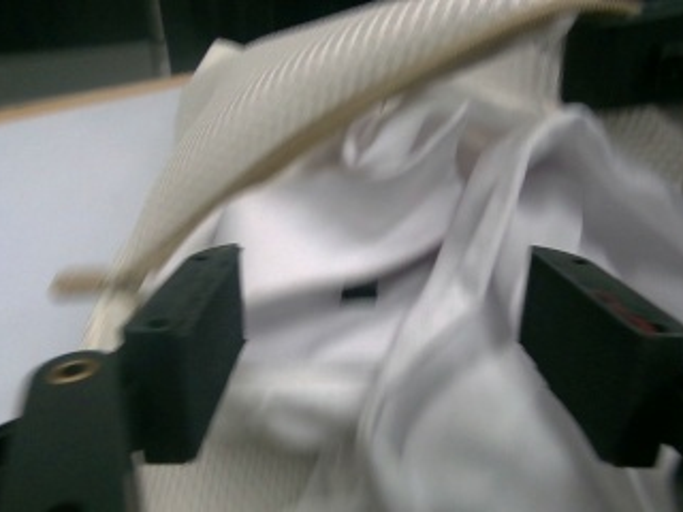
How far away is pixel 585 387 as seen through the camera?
0.076 m

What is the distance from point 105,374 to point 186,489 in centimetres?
10.9

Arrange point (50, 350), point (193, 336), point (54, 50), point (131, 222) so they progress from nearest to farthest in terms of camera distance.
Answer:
point (193, 336) < point (50, 350) < point (131, 222) < point (54, 50)

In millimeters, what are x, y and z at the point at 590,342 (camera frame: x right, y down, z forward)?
(41, 14, 77)

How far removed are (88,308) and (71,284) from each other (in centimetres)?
2.2

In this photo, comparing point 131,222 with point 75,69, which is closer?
point 131,222

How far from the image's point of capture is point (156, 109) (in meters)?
0.403

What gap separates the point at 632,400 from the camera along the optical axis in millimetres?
68

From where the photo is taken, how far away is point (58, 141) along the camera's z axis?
344mm

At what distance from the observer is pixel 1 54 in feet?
4.217

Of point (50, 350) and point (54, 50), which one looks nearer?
point (50, 350)

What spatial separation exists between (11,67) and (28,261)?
1.431m

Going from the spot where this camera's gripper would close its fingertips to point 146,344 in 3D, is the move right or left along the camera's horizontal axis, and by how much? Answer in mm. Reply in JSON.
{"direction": "left", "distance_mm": 38}

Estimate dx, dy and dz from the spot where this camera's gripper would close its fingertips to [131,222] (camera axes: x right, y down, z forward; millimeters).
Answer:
(-131, -27, 154)

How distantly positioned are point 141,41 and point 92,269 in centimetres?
156.8

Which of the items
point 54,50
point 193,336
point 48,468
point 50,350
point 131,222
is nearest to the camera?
point 48,468

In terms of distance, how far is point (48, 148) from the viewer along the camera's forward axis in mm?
334

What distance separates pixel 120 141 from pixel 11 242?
0.431 feet

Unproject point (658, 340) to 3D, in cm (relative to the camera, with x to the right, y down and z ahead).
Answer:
(4.5, 1.2, 6.6)

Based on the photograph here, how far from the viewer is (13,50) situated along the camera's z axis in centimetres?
130.4

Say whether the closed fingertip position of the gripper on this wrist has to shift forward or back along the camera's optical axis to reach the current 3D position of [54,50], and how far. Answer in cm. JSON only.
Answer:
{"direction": "forward", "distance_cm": 124.9}

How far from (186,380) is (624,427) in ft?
0.213

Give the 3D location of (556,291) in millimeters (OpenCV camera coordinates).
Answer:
(40, 7, 87)

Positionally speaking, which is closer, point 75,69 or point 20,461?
point 20,461

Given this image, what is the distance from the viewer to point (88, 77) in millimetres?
1448

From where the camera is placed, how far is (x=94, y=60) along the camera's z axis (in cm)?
144.2

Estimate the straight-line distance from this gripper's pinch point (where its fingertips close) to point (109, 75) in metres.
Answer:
1.673
